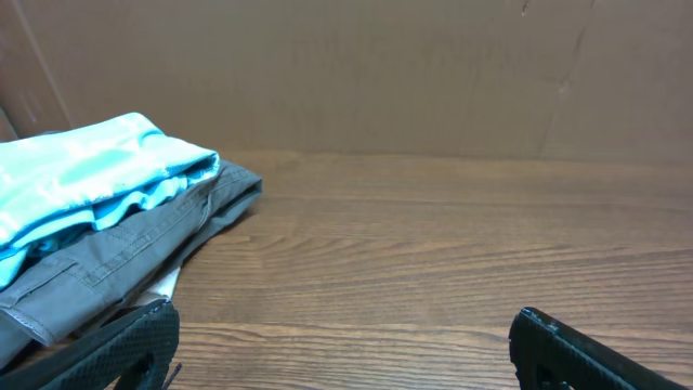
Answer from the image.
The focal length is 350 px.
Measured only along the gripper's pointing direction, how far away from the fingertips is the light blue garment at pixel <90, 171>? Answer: 22.3cm ahead.
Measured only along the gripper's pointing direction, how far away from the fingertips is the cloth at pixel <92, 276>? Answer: 13.0cm ahead.
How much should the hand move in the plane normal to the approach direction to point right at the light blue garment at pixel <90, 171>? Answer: It's 23.4cm left and 4.7cm down.
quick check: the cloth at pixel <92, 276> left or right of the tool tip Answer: Left.
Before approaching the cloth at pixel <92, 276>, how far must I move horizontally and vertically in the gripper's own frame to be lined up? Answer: Move 18.5cm left and 9.1cm down.
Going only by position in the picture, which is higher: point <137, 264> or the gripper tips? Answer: In the picture, point <137, 264> appears higher than the gripper tips.
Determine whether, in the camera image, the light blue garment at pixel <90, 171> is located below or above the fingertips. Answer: In the camera image, the light blue garment at pixel <90, 171> is above the fingertips.
